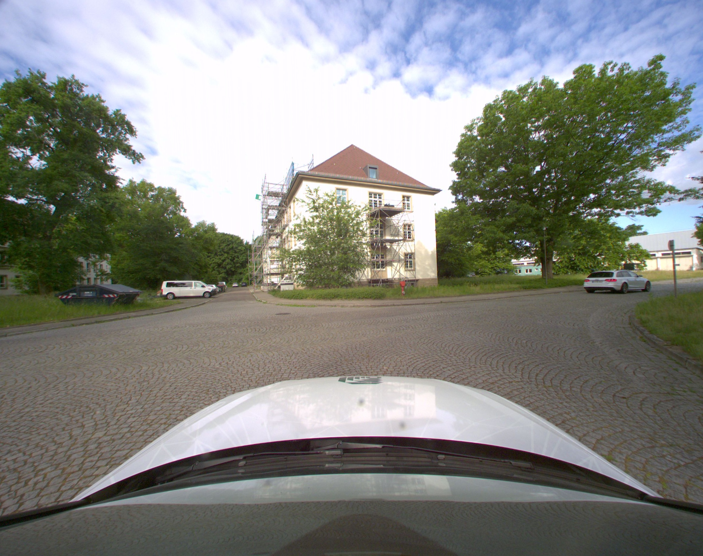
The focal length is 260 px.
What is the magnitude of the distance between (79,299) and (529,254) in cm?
3074

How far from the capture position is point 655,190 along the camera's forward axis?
18560 millimetres

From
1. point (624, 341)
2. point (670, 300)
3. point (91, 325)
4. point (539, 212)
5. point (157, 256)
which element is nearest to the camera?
point (624, 341)

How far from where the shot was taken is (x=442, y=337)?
640cm

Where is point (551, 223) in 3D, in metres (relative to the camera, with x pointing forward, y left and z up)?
(21.59, -16.04, 4.27)

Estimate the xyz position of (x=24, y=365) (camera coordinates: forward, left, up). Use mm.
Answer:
(5219, 6591, -1742)

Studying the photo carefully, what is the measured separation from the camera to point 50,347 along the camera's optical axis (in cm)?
661

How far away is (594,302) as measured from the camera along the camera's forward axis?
39.6 feet

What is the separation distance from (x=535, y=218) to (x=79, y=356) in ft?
99.8

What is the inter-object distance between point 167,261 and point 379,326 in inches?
1870

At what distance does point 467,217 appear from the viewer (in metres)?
20.5

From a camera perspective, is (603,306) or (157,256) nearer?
(603,306)

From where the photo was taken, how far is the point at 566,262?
146ft

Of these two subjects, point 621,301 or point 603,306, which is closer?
point 603,306

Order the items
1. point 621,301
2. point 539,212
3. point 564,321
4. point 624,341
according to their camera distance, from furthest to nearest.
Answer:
point 539,212 > point 621,301 > point 564,321 > point 624,341

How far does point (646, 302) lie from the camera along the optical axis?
9.37 meters

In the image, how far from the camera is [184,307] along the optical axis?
17.8 meters

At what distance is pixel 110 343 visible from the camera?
22.4ft

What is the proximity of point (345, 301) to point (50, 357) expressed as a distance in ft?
41.7

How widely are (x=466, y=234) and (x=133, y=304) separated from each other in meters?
24.7

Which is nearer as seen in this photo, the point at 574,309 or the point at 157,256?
the point at 574,309

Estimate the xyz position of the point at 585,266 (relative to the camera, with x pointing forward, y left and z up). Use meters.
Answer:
(42.35, -36.96, 1.57)

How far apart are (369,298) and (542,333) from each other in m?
11.3
